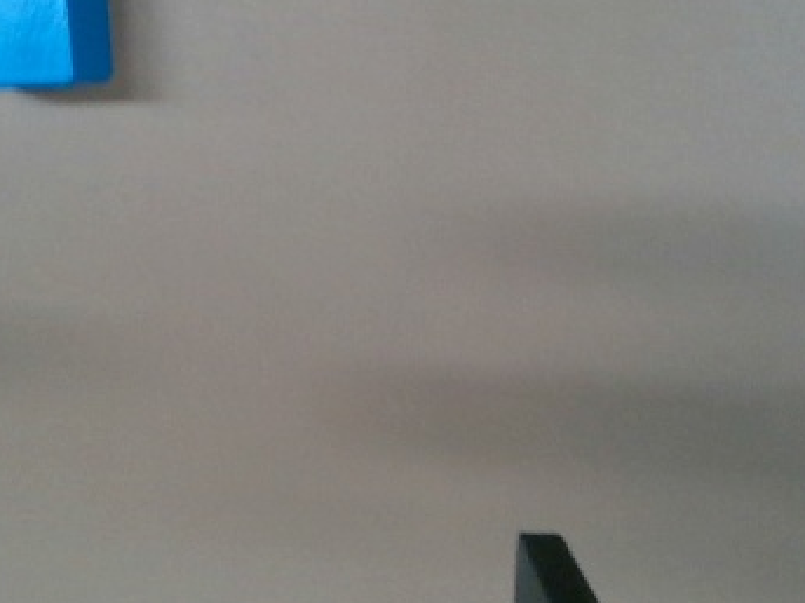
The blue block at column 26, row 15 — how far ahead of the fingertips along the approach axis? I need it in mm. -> 187 millimeters
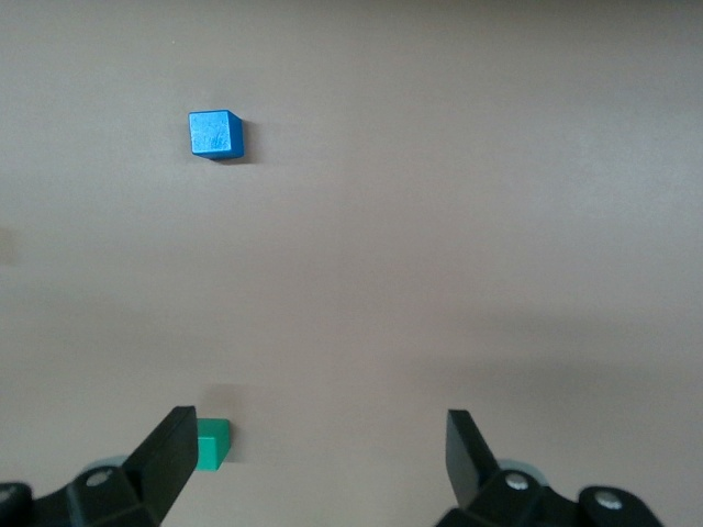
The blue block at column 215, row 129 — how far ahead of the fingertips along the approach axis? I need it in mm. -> 361 millimeters
